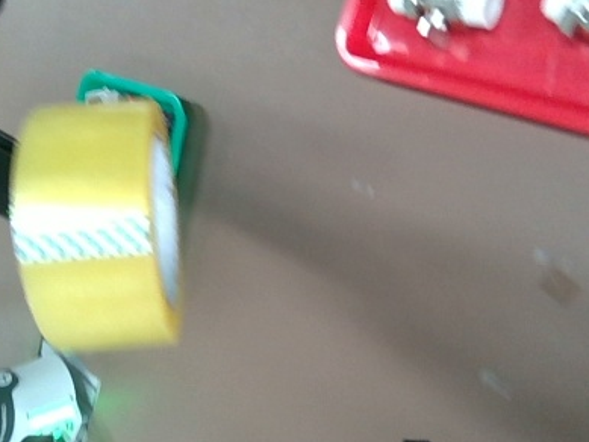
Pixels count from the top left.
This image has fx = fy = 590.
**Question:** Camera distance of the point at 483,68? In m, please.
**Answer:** I'd estimate 0.579 metres.

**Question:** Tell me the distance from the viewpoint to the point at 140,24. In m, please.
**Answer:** The camera is 0.908 metres from the point at 140,24.

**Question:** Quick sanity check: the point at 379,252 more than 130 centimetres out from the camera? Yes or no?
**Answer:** No.

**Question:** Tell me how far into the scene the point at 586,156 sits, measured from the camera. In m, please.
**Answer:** Maybe 0.525 metres.

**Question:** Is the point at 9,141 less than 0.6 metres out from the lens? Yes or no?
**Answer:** Yes.

